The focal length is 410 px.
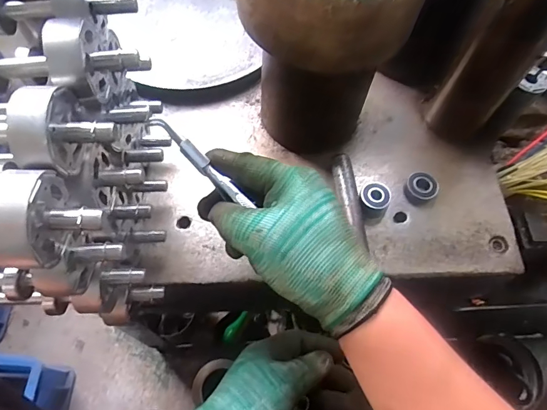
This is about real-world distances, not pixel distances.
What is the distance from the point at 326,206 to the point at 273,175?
0.043 metres

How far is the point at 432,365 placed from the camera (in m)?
0.255

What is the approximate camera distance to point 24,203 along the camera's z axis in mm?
198

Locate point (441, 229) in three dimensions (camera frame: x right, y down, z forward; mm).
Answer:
(176, 25, 431)

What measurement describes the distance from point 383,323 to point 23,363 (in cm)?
60.3

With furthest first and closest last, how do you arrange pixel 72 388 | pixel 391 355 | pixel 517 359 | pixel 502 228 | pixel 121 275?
pixel 72 388 > pixel 517 359 > pixel 502 228 > pixel 121 275 > pixel 391 355

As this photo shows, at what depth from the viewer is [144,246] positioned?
0.402 m

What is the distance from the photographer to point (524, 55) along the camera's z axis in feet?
1.219

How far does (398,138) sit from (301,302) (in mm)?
282

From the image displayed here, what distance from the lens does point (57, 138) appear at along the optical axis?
22.9 centimetres

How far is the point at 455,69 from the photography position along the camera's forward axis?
0.431 m

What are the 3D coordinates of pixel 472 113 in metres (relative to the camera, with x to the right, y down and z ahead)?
(0.216, -0.100, 0.447)

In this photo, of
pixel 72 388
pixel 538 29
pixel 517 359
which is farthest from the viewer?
pixel 72 388

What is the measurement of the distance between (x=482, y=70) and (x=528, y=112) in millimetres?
266

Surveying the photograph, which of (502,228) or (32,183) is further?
(502,228)

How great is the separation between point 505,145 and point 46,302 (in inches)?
24.75

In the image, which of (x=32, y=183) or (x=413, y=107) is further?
(x=413, y=107)

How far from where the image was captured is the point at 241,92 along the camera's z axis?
0.493 meters

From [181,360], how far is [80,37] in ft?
2.170

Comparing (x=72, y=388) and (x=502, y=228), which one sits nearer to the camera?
(x=502, y=228)

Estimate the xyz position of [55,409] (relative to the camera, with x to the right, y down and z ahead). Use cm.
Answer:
(-37.9, 35.5, 71.5)

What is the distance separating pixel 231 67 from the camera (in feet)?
1.598

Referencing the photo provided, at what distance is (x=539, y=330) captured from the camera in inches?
31.51
